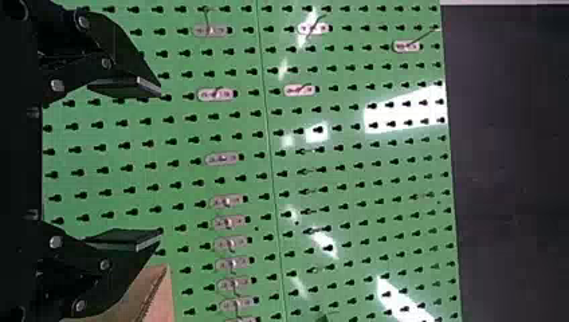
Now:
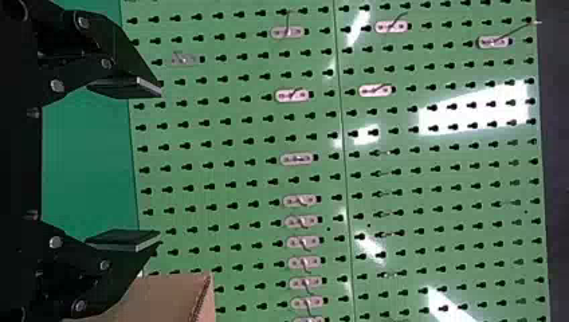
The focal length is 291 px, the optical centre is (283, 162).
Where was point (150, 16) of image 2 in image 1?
hidden
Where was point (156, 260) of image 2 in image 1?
hidden
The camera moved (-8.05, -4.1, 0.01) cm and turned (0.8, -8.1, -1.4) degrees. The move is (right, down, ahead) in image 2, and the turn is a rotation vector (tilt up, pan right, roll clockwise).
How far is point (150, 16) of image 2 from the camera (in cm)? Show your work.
Same point in image 1: hidden, so can't triangulate
Depth ≈ 66.1 cm
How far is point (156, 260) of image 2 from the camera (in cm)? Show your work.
Same point in image 1: hidden, so can't triangulate
Depth ≈ 67.3 cm
